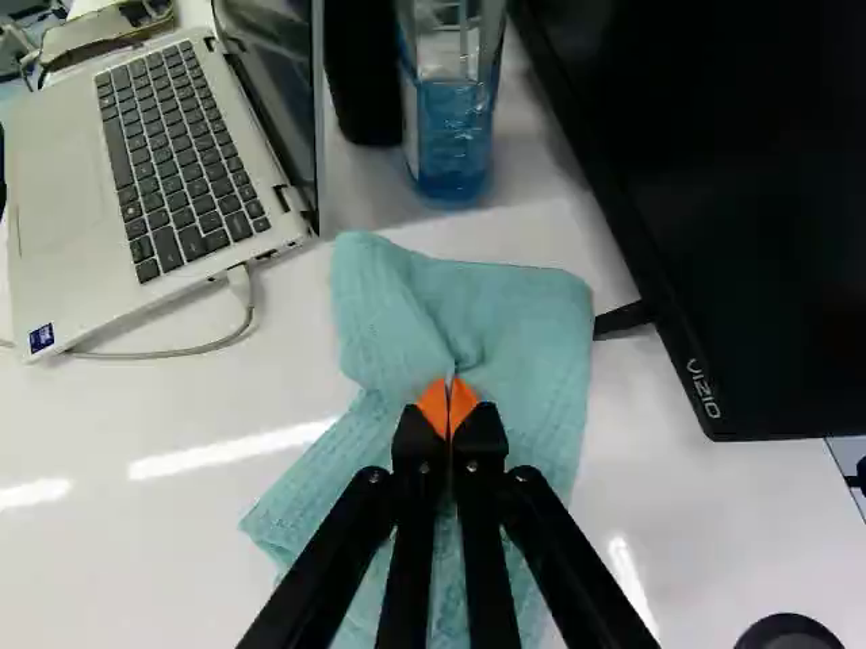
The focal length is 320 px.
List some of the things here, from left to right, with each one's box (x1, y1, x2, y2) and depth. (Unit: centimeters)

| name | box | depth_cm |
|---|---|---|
| white cable | [0, 265, 254, 361] | 24.2 |
| silver laptop | [4, 28, 315, 361] | 26.9 |
| black monitor | [212, 0, 321, 233] | 20.1 |
| blue liquid bottle | [398, 0, 505, 203] | 18.7 |
| black monitor | [510, 0, 866, 441] | 13.8 |

